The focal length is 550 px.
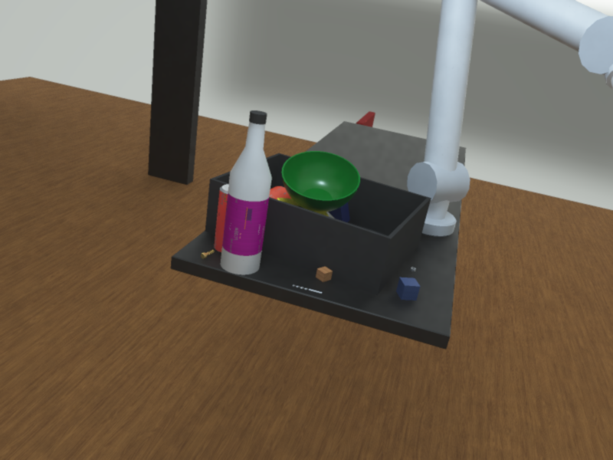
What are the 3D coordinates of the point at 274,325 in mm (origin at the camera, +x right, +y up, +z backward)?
(-148, -444, -2576)

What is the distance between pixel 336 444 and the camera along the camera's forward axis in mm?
1959

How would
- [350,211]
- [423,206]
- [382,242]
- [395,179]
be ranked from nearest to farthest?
[382,242], [423,206], [350,211], [395,179]

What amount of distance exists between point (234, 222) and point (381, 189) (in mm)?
434

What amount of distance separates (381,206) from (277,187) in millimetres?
252

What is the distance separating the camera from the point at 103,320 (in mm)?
2403

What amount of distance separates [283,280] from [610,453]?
1804mm

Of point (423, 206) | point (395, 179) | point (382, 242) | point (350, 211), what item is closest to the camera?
point (382, 242)

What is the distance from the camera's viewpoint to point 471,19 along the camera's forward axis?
1.261 m

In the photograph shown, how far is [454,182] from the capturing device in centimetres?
134.2

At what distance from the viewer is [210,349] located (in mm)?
2334

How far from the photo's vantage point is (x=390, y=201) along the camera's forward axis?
51.20 inches

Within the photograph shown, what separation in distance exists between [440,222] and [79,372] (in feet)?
4.903

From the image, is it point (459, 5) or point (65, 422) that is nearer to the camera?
point (459, 5)

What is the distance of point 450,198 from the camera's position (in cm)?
136.5

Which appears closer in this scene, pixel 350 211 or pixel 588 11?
pixel 588 11

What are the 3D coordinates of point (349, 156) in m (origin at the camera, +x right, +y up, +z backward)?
(0.151, 0.255, -1.928)

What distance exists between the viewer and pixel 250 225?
100.7cm

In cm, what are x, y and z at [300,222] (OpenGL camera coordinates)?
(-1.1, 1.4, -108.2)

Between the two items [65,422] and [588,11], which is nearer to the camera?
[588,11]

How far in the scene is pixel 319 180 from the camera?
1238 mm

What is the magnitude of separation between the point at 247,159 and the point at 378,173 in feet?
2.923

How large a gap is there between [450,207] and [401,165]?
1.247 feet
